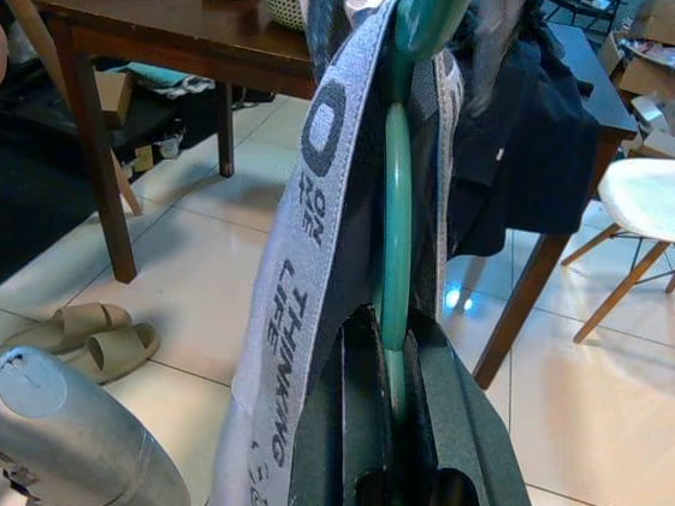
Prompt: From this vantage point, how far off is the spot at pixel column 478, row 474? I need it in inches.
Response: approximately 2.6 in

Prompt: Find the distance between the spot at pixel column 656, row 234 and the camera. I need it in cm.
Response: approximately 97.8 cm

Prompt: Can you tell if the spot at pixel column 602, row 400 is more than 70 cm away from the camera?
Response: yes

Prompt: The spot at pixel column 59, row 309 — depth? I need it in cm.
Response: approximately 108.2 cm

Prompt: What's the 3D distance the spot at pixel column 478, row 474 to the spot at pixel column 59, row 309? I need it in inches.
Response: approximately 47.4 in

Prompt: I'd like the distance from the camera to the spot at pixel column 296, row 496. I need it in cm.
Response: approximately 6.6 cm

